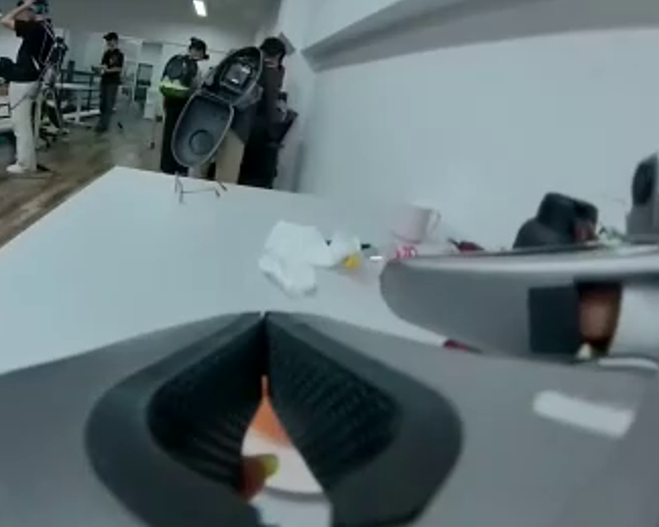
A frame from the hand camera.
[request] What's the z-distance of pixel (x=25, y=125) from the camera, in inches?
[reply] 60.1 inches
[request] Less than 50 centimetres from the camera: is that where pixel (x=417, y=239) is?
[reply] no
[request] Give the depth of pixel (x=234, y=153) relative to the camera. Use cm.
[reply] 158.8 centimetres
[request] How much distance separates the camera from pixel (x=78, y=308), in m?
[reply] 0.280 metres
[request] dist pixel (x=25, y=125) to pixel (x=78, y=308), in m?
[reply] 2.688 metres
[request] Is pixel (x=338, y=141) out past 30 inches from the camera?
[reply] yes
